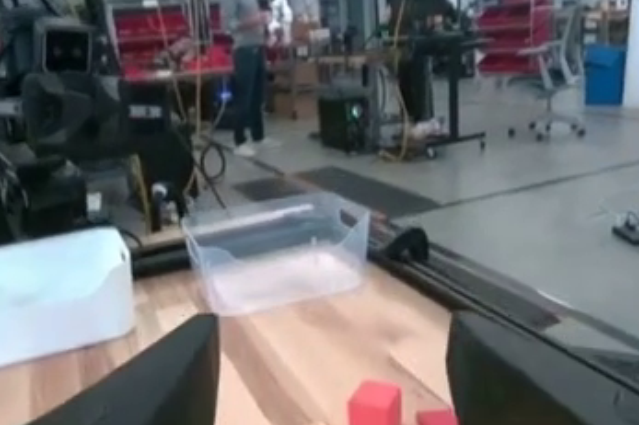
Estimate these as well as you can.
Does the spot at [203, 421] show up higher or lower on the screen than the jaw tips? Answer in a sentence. In the photo, the spot at [203, 421] appears lower than the jaw tips.
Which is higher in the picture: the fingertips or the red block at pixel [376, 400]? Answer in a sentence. The fingertips are higher in the picture.
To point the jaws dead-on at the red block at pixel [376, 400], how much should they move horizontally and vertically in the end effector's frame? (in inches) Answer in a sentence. The alignment correction needed for the red block at pixel [376, 400] in gripper coordinates is 2.3 inches to the right and 7.9 inches down.
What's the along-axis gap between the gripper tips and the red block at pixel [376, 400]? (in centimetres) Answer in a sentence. The axial distance from the jaws to the red block at pixel [376, 400] is 26.4 centimetres.
